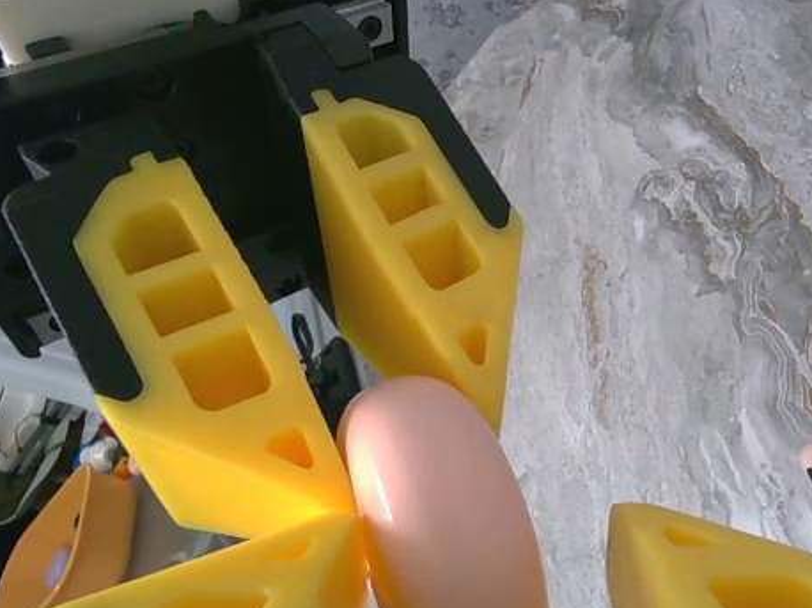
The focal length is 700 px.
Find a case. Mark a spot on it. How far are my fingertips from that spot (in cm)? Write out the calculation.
Where the fingertips would meet: at (487, 538), depth ≈ 9.4 cm
Case: at (444, 552), depth ≈ 7.9 cm
Ahead = object depth − fingertip depth = 7.9 − 9.4 = -1.5 cm
Right of the fingertips ≈ -0.5 cm
Down from the fingertips ≈ -0.4 cm
Total distance = √(ahead² + right² + down²) = √((-1.5)² + (-0.5)² + (-0.4)²) = 1.6 cm
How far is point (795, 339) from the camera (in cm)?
32.7
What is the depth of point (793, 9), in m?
0.408
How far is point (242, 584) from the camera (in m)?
0.071
